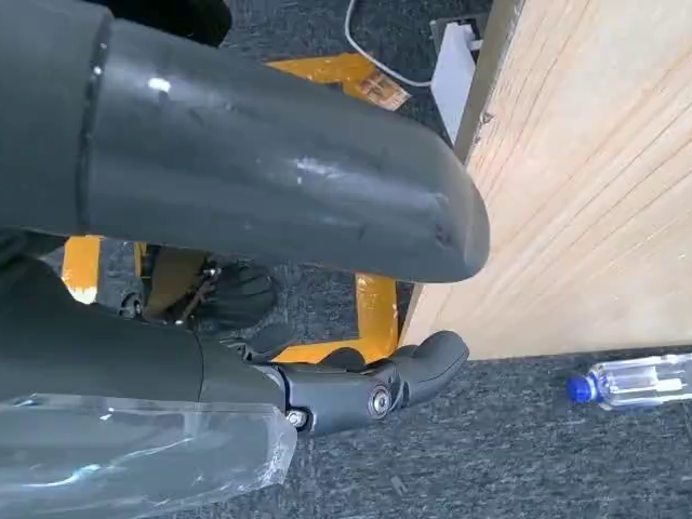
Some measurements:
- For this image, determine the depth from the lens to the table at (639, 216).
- Approx. 20.3 centimetres
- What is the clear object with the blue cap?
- A plastic bottle
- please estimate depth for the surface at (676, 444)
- Approx. 61.1 centimetres
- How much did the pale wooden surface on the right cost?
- I can't tell its price from a photo.
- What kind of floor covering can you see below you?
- Dark grey carpet
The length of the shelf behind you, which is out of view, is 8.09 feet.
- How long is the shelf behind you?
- The shelf behind me is 8.09 feet long.
